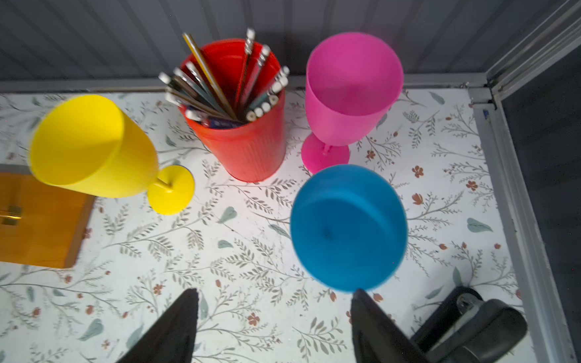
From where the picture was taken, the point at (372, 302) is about 84 millimetres away.
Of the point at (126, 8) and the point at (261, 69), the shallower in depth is the point at (261, 69).
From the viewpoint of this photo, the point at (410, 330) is 295 millimetres away.
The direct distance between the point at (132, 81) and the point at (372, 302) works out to 506 millimetres.
